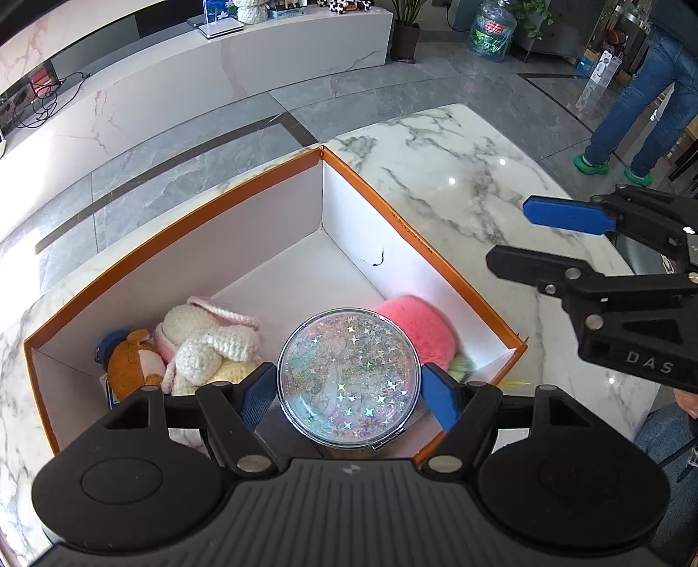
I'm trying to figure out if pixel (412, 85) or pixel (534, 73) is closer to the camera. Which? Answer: Pixel (412, 85).
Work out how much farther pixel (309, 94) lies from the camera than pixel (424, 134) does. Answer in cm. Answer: 69.9 centimetres.
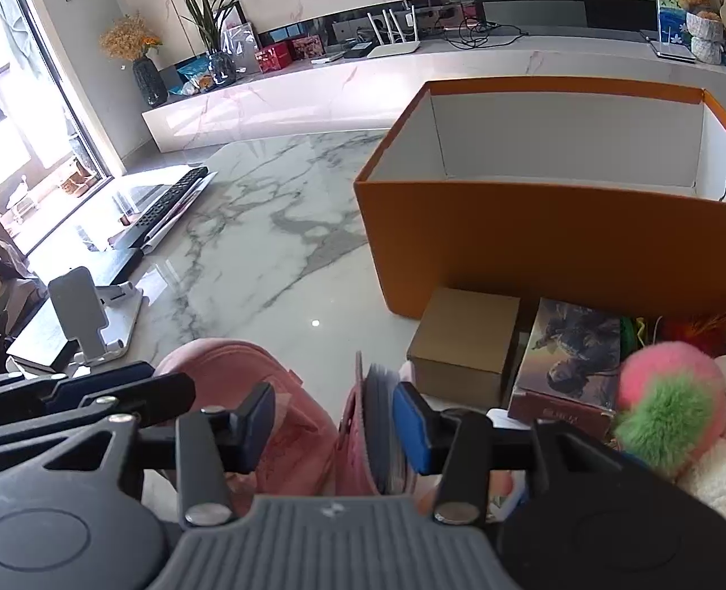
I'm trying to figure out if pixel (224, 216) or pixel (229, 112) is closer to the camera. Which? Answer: Pixel (224, 216).
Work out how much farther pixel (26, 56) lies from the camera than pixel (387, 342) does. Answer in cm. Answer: 153.2 centimetres.
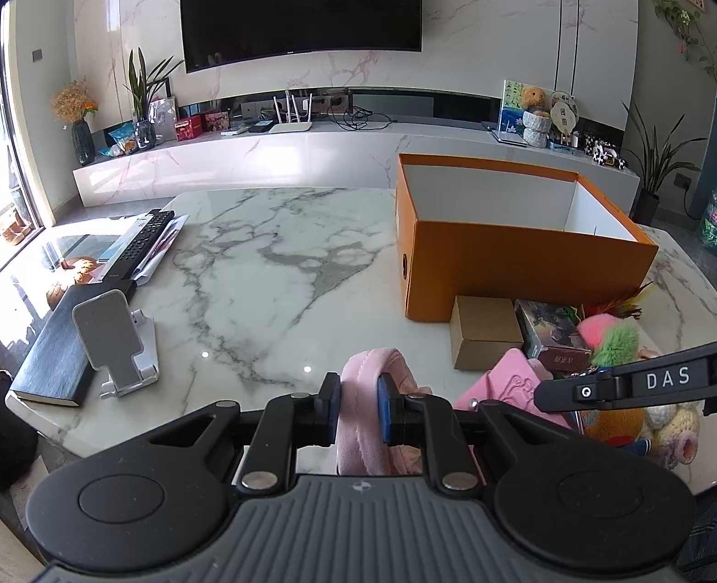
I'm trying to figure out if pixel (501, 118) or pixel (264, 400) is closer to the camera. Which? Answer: Pixel (264, 400).
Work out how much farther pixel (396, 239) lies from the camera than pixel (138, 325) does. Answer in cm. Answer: 12.6 centimetres.
